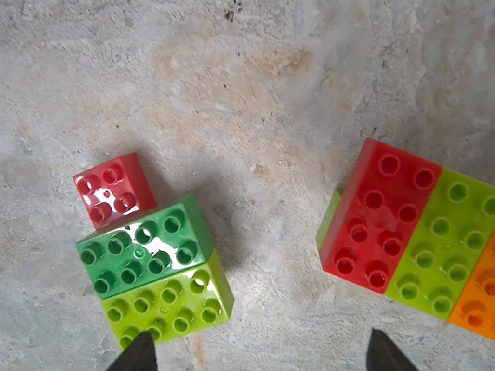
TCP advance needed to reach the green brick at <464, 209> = 5.7cm
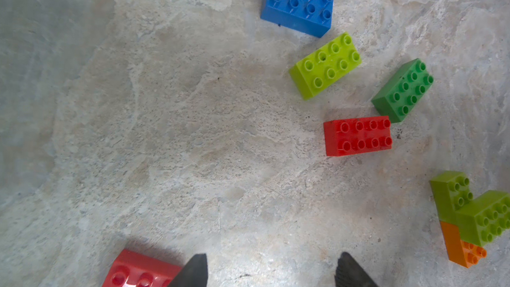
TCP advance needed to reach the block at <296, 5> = 15.0cm
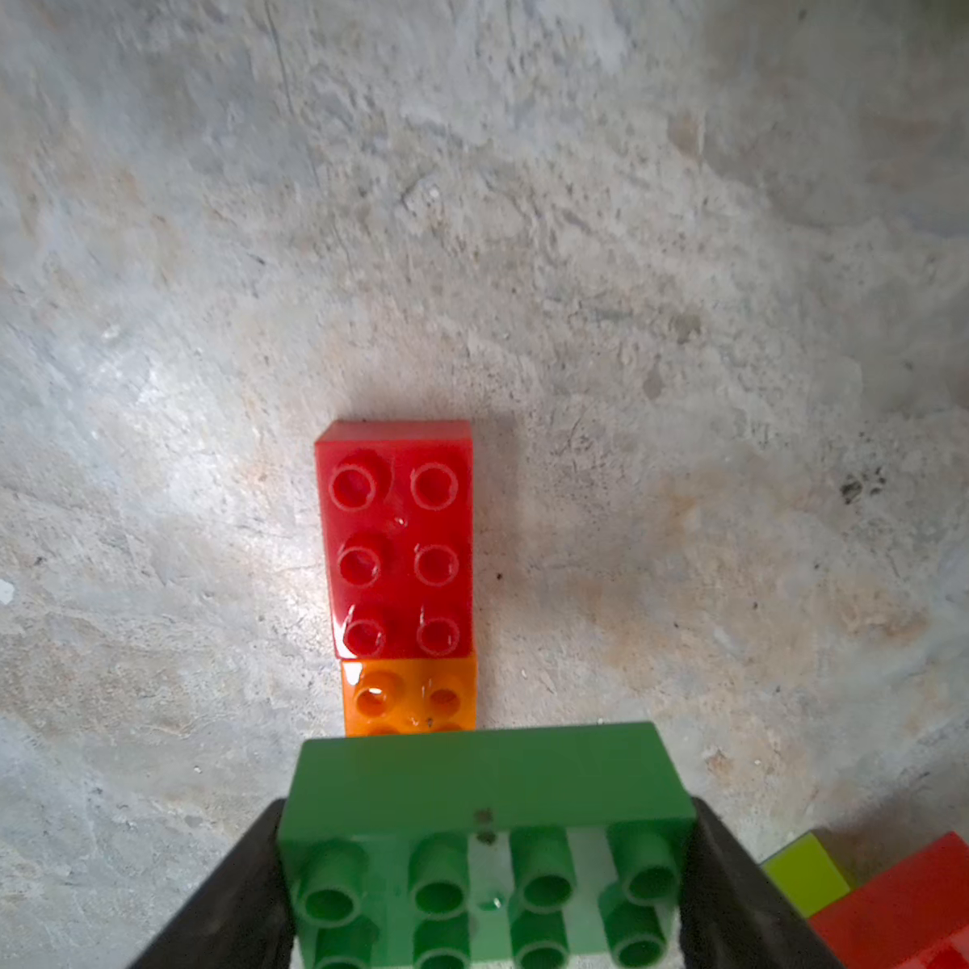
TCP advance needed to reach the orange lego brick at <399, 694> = 3.1cm
